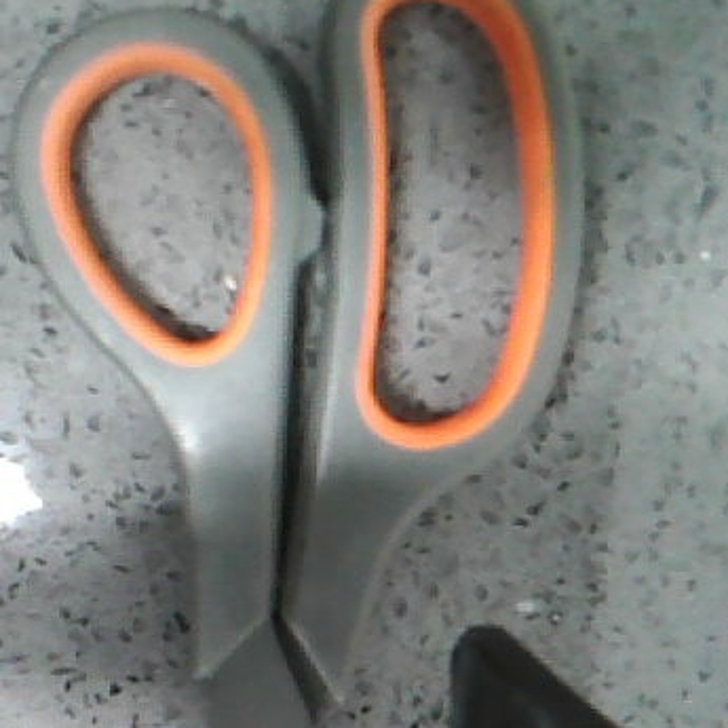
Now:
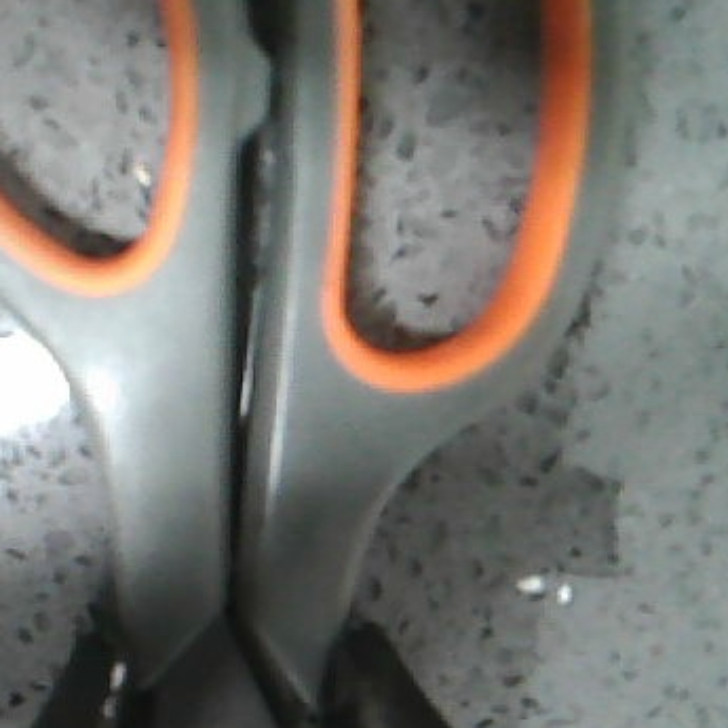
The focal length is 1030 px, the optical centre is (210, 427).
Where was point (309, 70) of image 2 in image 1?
[350, 211]
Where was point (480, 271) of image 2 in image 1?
[480, 358]
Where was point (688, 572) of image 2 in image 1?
[652, 600]
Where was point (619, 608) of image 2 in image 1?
[597, 628]
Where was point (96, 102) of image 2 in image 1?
[199, 231]
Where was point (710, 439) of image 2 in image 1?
[663, 492]
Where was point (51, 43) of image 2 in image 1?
[170, 190]
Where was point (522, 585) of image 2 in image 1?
[519, 607]
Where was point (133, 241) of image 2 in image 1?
[221, 329]
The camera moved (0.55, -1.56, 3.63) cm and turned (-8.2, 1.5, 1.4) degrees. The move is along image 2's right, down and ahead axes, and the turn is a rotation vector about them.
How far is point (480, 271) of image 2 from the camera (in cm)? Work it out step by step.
Same point in image 1: (480, 358)
Lens distortion: small
Corrected for the turn = (480, 358) rotated by (8.2, -1.5, -1.4) degrees = (453, 202)
Disparity in y = 202 − 271 = -69 px
Pixels from centre = 202 − 427 = -225 px
Depth = (focal length × move down − pixels from centre × move ahead) ÷ disparity = (1030 × (-1.56) − (-225) × 3.63) ÷ (-69) = (-1606.8 − (-816.75)) ÷ (-69) = -790.05 ÷ (-69) = 11.4 cm
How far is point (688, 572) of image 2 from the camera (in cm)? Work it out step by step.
Same point in image 1: (652, 600)
Lens distortion: small
Corrected for the turn = (652, 600) rotated by (8.2, -1.5, -1.4) degrees = (617, 440)
Disparity in y = 440 − 572 = -132 px
Pixels from centre = 440 − 427 = 13 px
Depth = (focal length × move down − pixels from centre × move ahead) ÷ disparity = (1030 × (-1.56) − 13 × 3.63) ÷ (-132) = (-1606.8 − 47.19) ÷ (-132) = -1653.99 ÷ (-132) = 12.5 cm
